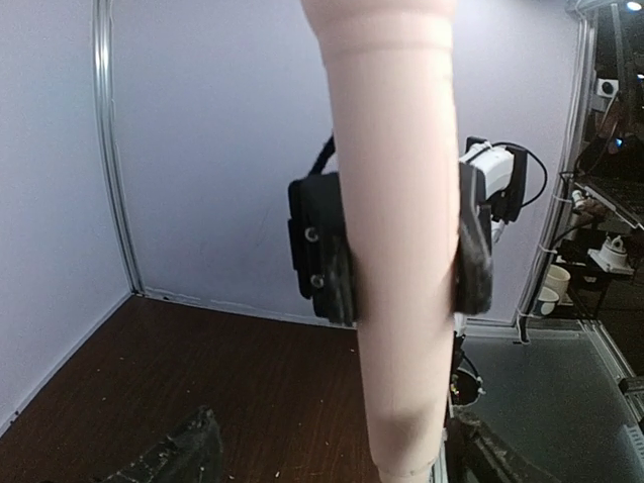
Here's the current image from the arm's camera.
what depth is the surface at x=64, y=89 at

550 millimetres.

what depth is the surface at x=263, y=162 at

683 millimetres.

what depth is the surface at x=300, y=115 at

632 millimetres.

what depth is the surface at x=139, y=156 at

726 millimetres.

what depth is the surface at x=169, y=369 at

595 millimetres.

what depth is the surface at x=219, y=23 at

577 millimetres.

